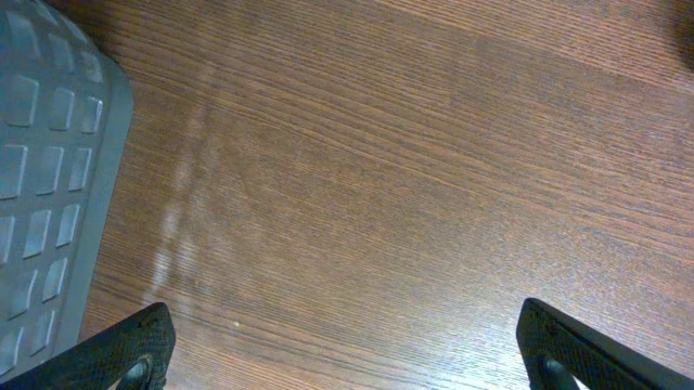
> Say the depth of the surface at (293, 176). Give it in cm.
26.2 centimeters from the camera.
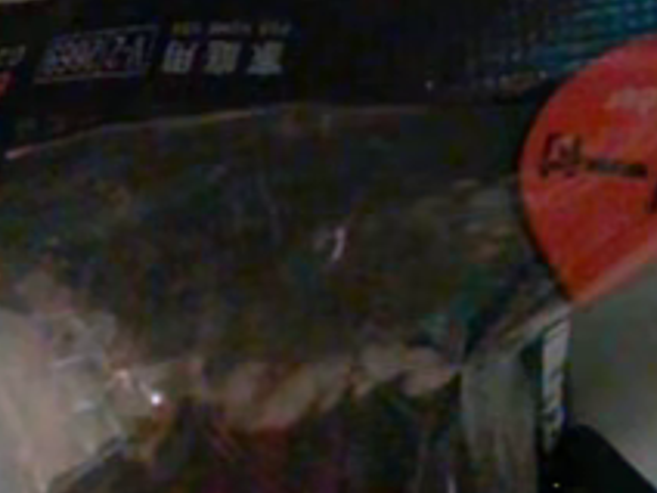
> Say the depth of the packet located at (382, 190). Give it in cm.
6.8 centimeters from the camera.
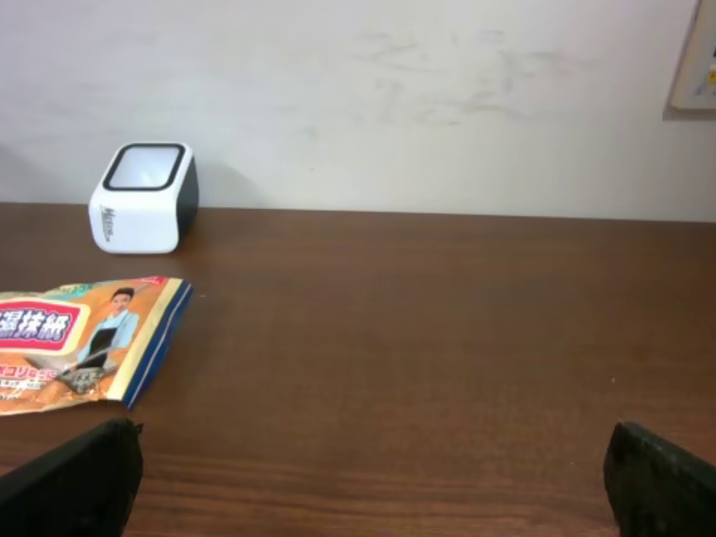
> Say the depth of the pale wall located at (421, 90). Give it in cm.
55.7 centimeters from the camera.
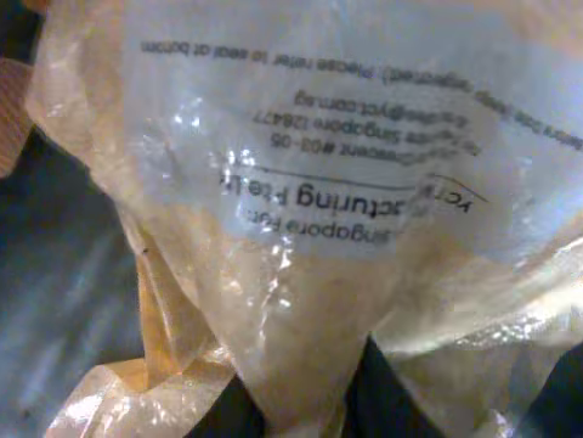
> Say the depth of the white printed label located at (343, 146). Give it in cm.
7.3 centimeters from the camera.
